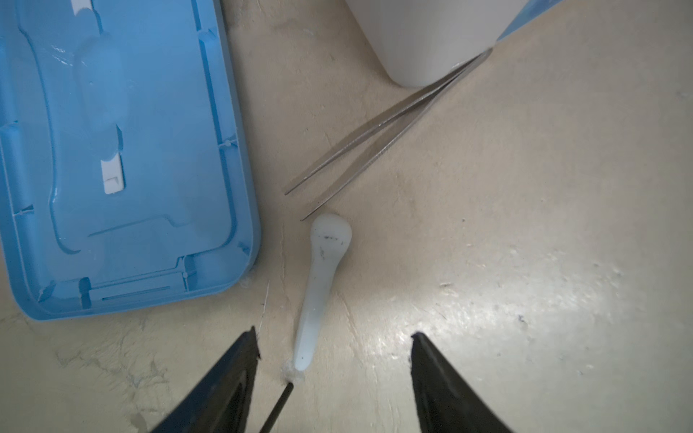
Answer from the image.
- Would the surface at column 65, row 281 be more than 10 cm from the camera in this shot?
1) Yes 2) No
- 1
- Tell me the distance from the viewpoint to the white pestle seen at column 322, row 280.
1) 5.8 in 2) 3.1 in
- 1
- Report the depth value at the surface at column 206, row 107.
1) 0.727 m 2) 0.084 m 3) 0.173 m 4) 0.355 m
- 3
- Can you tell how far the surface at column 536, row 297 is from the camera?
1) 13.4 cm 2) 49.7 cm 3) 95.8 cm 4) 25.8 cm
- 1
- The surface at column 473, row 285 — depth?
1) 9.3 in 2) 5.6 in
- 2
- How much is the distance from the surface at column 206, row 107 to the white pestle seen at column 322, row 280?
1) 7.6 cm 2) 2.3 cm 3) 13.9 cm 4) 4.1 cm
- 3
